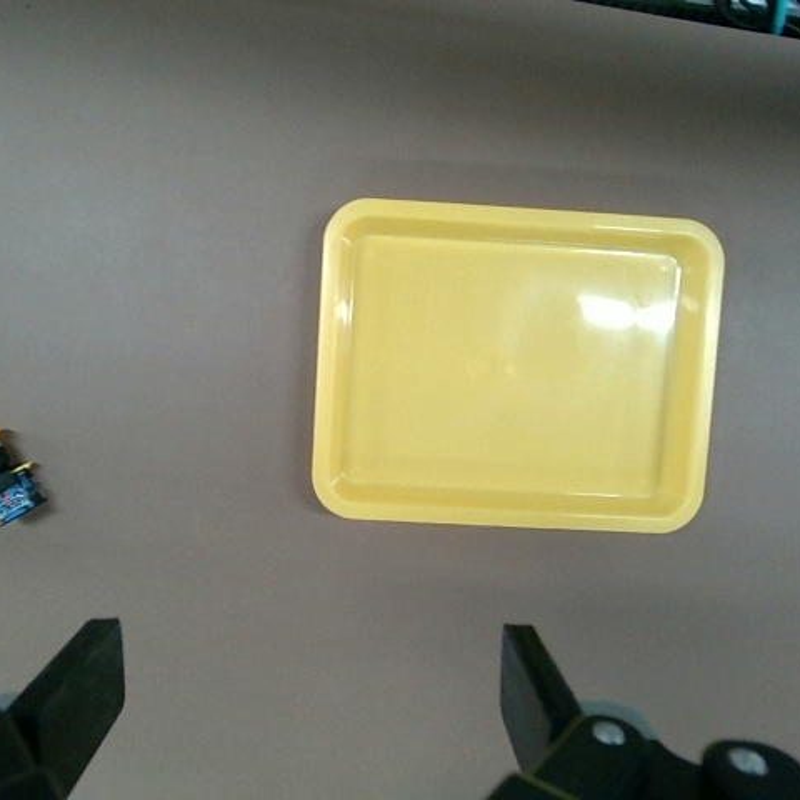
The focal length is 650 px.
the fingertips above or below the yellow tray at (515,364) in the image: Below
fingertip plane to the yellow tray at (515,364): 0.40 meters
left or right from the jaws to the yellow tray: Right
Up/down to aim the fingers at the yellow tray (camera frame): Up
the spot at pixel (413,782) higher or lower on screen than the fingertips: Lower
